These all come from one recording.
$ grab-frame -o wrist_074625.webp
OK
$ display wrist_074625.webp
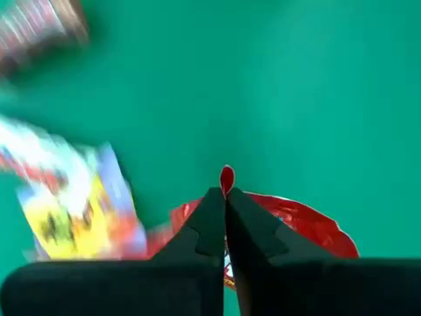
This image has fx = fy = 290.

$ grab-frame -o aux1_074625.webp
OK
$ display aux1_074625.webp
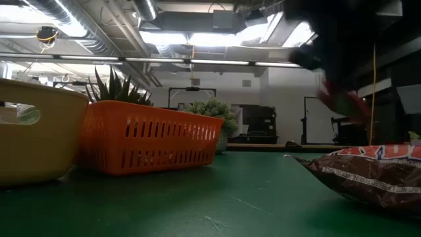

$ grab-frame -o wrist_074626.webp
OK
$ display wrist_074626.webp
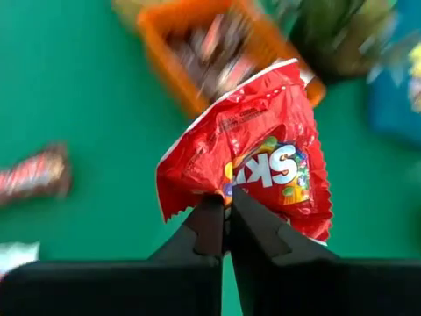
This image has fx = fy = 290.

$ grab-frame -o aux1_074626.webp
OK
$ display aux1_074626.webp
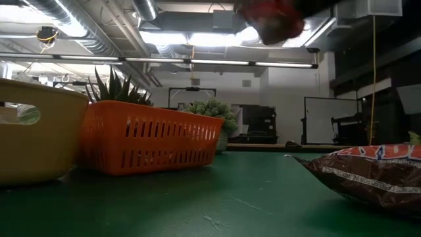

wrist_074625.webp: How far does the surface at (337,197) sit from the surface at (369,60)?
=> 9.1 cm
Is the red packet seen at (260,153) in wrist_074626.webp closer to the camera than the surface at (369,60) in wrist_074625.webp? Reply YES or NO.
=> YES
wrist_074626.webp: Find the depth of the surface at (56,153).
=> 22.4 cm
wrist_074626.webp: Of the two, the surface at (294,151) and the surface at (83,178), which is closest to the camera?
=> the surface at (294,151)
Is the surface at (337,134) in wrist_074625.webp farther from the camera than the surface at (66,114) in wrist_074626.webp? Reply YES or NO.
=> NO
